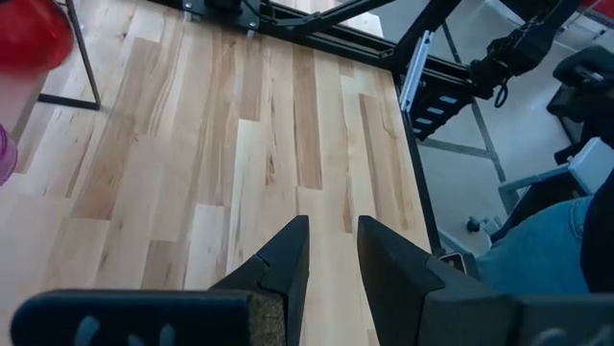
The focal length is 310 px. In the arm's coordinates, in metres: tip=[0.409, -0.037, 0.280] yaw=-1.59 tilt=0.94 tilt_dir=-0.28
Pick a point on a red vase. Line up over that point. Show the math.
Red vase: at (35, 24)
Where the gripper would land: (229, 321)
Offset right in the picture ≈ -0.185 m
Offset up in the picture ≈ 0.164 m
Picture right, in the arm's axes = (cos(yaw), sin(yaw)) = (cos(-1.59), sin(-1.59)) = (-0.019, -1.000)
Picture up, in the arm's axes = (-sin(yaw), cos(yaw)) = (1.000, -0.019)
Move = offset right × picture right + offset up × picture up = -0.185 × (-0.019, -1.000) + 0.164 × (1.000, -0.019) = (0.168, 0.182) m
New position = tip + move = (0.409, -0.037) + (0.168, 0.182) = (0.577, 0.145) m
Distance to move = √(0.168² + 0.182²) = 0.248 m
Lined up to begin with (within 0.02 m)? 0.248 ≥ 0.02, so no
